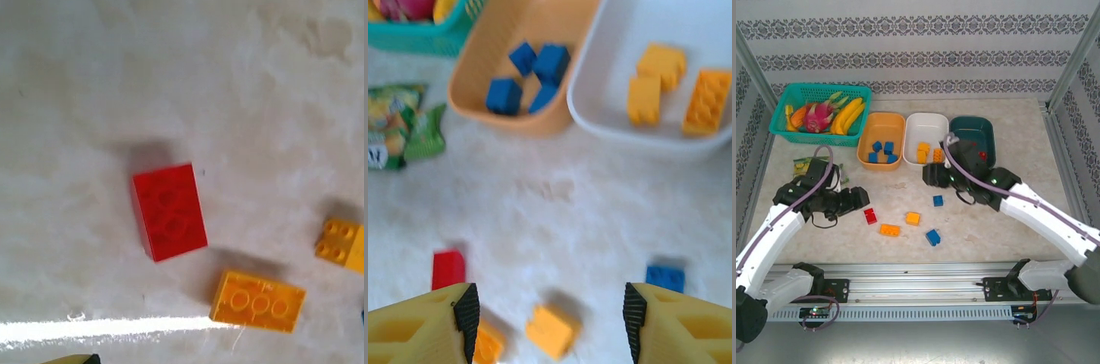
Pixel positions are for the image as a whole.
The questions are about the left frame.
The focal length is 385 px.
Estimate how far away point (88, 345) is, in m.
0.218
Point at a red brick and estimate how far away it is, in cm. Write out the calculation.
Location: (168, 211)
Endpoints: (159, 169), (177, 256)
Size in pixels = sqrt((177 - 159)**2 + (256 - 169)**2) = 89 px
True size ~ 4.8 cm
Depth = focal length * true size / size in pixels = 385 * 4.8 / 89 = 20.8 cm
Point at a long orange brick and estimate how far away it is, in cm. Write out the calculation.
Location: (257, 301)
Endpoints: (253, 327), (263, 278)
Size in pixels = sqrt((263 - 253)**2 + (327 - 278)**2) = 50 px
True size ~ 3.3 cm
Depth = focal length * true size / size in pixels = 385 * 3.3 / 50 = 25.4 cm
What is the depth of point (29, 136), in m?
0.184
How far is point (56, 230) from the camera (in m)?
0.198
